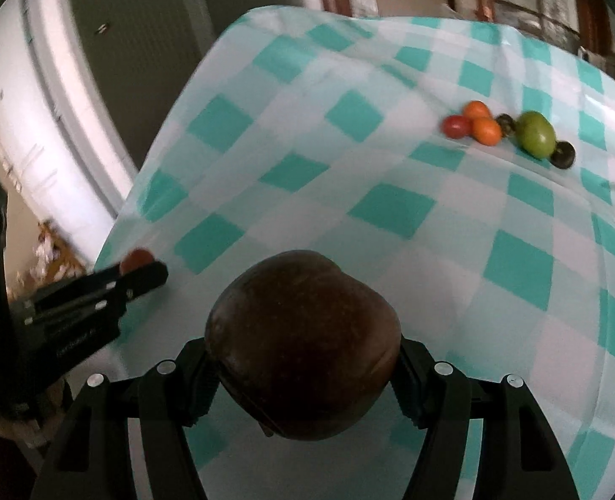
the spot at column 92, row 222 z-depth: 1129 millimetres.
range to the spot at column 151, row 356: 150 millimetres.
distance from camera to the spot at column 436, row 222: 185 millimetres.
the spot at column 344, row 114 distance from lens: 276 millimetres.
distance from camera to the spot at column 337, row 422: 69 millimetres.
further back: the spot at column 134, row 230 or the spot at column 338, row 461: The spot at column 134, row 230.
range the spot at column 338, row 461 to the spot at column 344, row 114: 319 millimetres.
